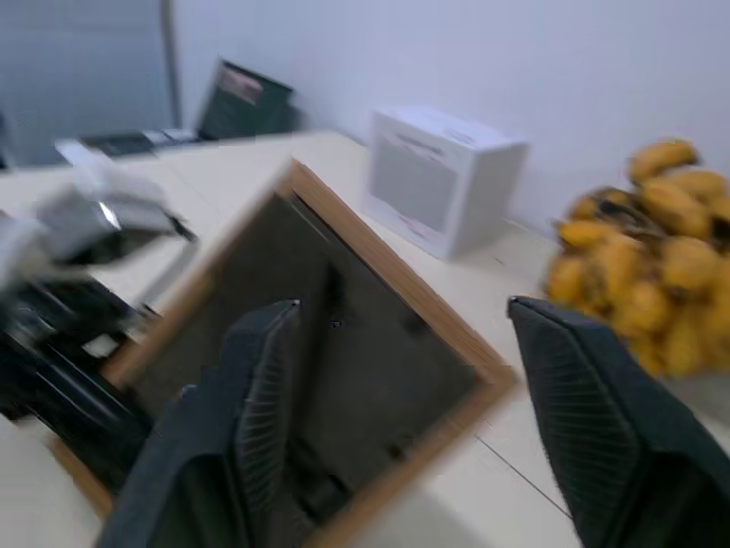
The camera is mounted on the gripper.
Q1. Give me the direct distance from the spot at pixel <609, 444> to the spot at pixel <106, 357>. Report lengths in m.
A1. About 0.200 meters

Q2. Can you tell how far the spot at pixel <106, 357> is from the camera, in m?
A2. About 0.197 meters

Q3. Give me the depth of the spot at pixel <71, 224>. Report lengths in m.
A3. About 0.170 meters

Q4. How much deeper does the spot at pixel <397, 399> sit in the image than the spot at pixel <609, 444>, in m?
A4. About 0.101 meters

